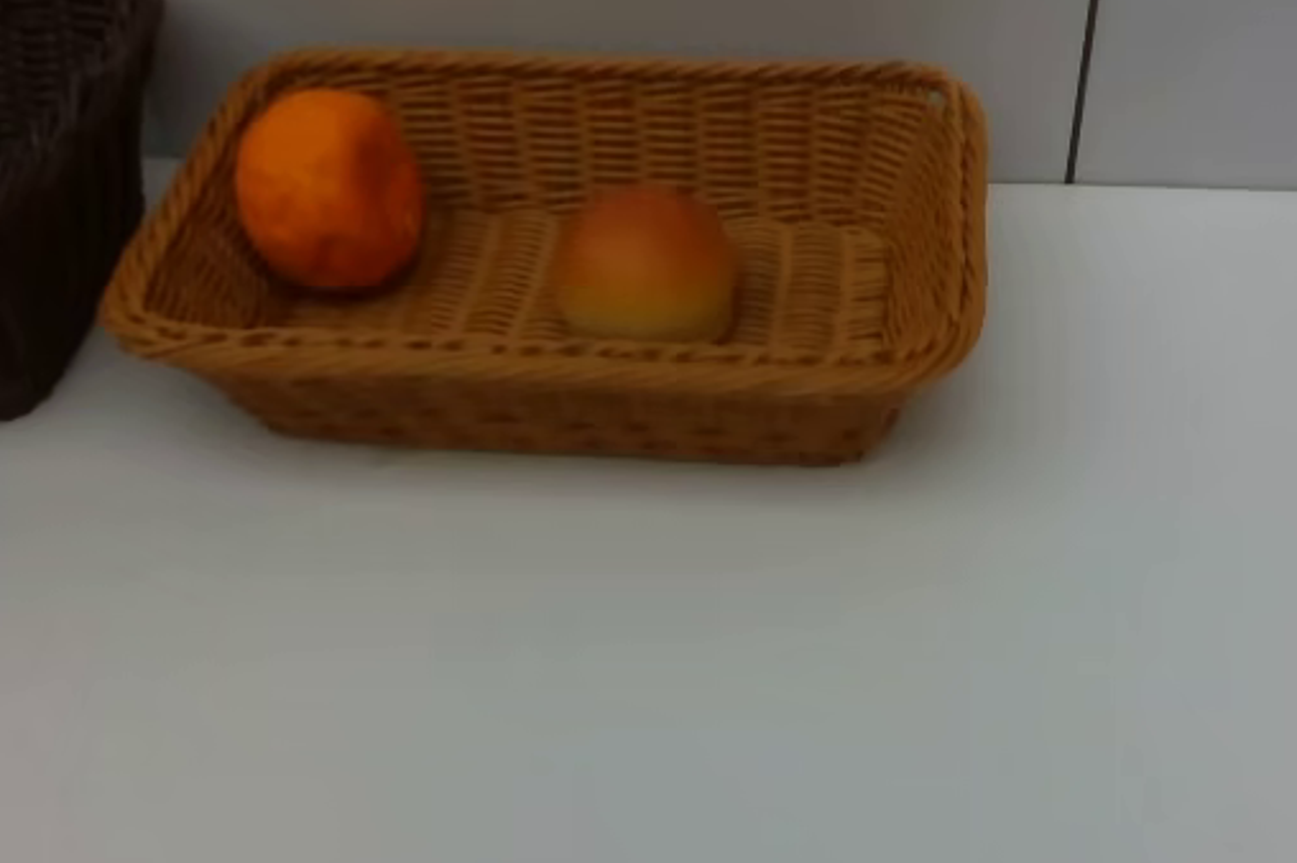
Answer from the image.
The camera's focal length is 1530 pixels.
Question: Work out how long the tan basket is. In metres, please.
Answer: 0.293 m.

